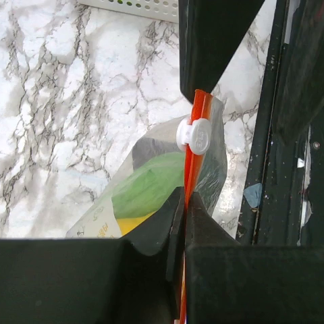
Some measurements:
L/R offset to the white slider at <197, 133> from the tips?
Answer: Looks like 0.7 cm right.
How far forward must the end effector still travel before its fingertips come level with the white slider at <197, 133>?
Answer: The white slider at <197, 133>: 0.6 cm.
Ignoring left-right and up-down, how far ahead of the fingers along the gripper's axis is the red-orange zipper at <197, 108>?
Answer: About 1.2 cm.
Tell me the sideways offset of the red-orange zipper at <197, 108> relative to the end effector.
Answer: Roughly 0.7 cm right.
